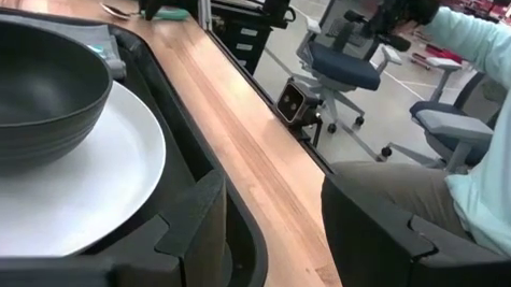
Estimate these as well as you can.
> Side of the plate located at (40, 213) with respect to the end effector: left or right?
left
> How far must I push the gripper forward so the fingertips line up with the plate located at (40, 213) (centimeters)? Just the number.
11.6
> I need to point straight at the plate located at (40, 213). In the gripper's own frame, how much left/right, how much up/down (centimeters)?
left 15.7 and down 9.0
